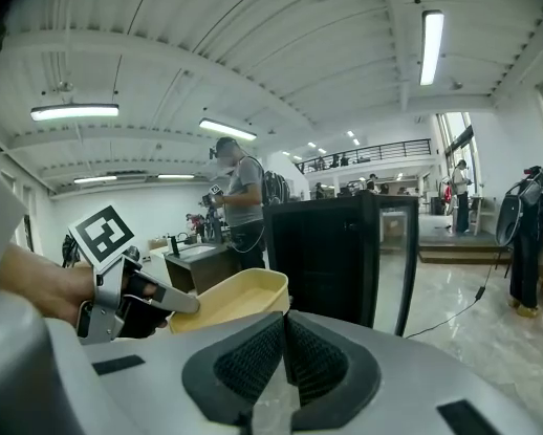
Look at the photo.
The range from the camera to the surface at (262, 145) is 4.2 m.
Between the surface at (295, 115) and the surface at (140, 199), the lens is nearest to the surface at (295, 115).
Of the surface at (266, 96) and the surface at (190, 268), the lower depth value goes to the surface at (190, 268).
The distance between the lens and the surface at (178, 272) is 1.6 m.
